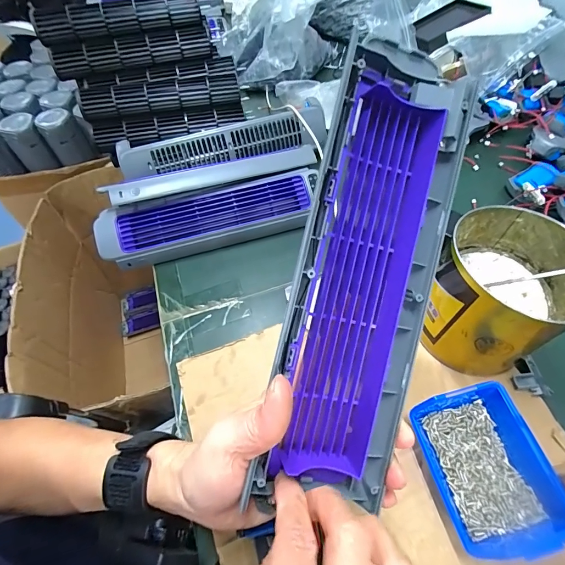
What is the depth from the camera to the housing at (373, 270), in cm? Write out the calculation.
Edge pixels: (356, 31), (243, 506)
True size parallel to the image plane ≈ 28.8 cm
Apparent size = √((356 − 243)² + (506 − 31)²) = 488 px
Focal length ≈ 340 px
Distance = focal length × true size / apparent size = 340 × 28.8 / 488 = 20.1 cm
